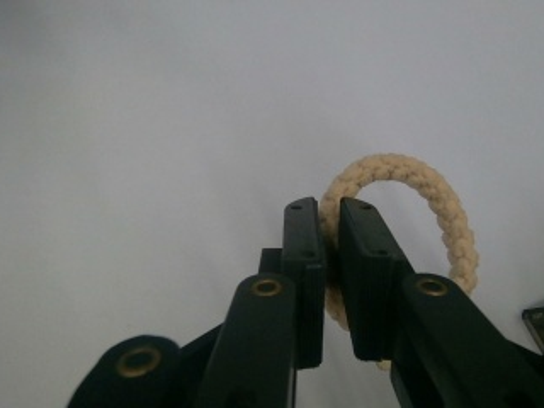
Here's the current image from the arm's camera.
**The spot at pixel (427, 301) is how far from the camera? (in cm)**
Roughly 6.3 cm.

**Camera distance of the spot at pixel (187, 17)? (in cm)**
24.5 cm or so.

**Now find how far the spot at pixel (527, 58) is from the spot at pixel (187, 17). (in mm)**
They're about 239 mm apart.

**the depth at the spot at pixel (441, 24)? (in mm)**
I'd estimate 259 mm.

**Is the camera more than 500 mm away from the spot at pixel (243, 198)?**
No

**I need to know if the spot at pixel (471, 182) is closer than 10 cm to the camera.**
No

